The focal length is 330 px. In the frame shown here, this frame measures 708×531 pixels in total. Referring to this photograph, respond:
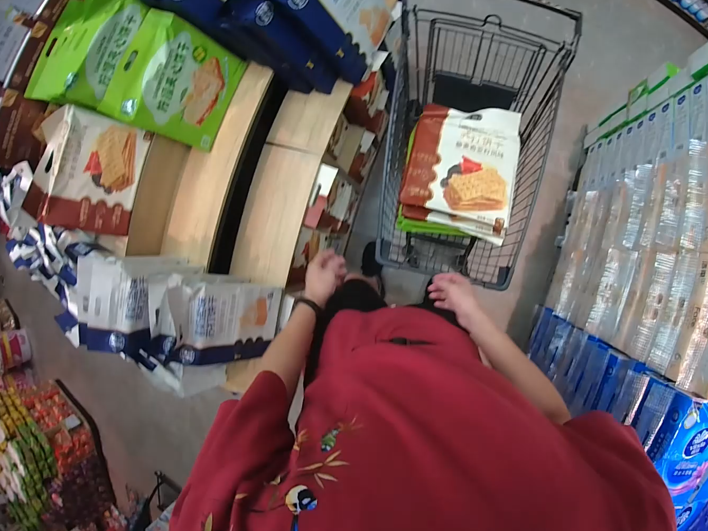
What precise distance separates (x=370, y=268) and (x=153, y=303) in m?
1.009

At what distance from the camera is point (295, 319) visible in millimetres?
572

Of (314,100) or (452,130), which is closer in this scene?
(452,130)

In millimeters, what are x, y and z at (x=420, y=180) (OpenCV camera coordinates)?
(161, -213, 784)

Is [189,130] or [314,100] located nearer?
[189,130]

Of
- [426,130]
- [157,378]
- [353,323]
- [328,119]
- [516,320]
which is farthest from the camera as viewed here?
[516,320]

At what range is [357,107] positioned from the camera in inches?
42.03

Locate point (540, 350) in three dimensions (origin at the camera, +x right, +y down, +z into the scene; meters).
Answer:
(0.766, 0.361, 1.166)

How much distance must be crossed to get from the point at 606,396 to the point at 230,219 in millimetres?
1136

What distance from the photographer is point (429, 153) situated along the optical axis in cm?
79.4

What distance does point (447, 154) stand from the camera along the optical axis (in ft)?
2.583

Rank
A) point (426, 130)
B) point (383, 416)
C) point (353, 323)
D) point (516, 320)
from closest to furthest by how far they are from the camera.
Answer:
1. point (383, 416)
2. point (353, 323)
3. point (426, 130)
4. point (516, 320)

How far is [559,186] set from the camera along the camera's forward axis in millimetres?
1413

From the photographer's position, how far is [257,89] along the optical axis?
30.96 inches

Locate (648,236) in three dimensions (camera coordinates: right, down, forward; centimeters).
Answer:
(74.7, -7.9, 58.3)

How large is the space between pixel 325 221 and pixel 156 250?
0.599m

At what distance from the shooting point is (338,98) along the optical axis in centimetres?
88.2

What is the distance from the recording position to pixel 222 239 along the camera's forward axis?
0.885 meters

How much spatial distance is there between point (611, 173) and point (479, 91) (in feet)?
2.112

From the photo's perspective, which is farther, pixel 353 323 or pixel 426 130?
pixel 426 130

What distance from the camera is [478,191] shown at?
76.1 cm

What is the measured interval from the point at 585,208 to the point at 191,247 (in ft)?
4.802

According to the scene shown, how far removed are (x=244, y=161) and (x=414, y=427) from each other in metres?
0.817
